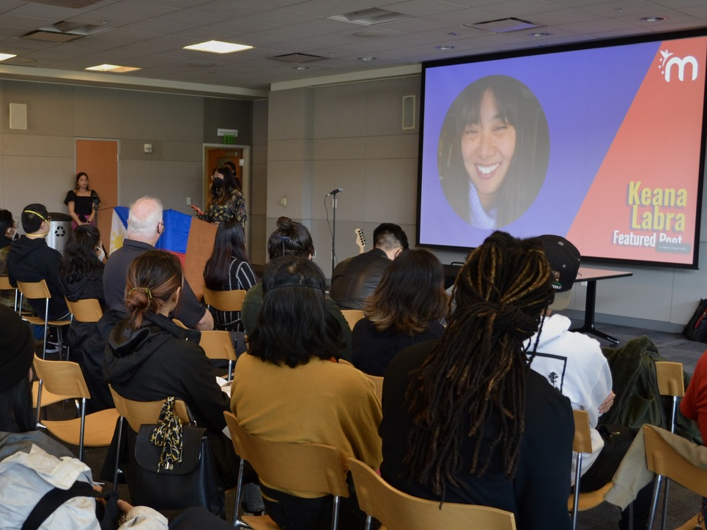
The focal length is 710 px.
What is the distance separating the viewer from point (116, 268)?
4.02 metres

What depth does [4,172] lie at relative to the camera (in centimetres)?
1152

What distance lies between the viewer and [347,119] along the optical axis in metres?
11.1

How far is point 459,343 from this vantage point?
5.23 feet

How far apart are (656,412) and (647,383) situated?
126 mm

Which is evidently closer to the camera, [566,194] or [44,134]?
[566,194]

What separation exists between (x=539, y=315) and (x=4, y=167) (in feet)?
38.5

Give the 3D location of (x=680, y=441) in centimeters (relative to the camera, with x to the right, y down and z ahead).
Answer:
(97, 52, 211)

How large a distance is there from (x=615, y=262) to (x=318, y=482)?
6639 mm

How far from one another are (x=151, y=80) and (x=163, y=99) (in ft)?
3.30

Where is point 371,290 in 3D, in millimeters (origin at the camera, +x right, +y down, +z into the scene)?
(113, 156, 4410)

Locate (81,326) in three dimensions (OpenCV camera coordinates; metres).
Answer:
(-1.84, 0.42, 4.82)

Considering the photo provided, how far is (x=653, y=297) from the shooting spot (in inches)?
310

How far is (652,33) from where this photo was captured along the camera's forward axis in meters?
7.55

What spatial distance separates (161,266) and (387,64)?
780 cm

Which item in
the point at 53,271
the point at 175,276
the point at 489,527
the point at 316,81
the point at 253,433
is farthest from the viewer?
the point at 316,81

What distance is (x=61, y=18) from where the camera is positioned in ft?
24.8

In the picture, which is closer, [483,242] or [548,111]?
[483,242]

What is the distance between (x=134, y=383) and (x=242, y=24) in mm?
5894

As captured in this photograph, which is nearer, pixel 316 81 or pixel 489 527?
pixel 489 527

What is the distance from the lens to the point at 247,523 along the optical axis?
234cm

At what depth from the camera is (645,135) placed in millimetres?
7654

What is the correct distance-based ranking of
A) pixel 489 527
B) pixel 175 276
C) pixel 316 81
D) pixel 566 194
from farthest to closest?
pixel 316 81 > pixel 566 194 > pixel 175 276 > pixel 489 527
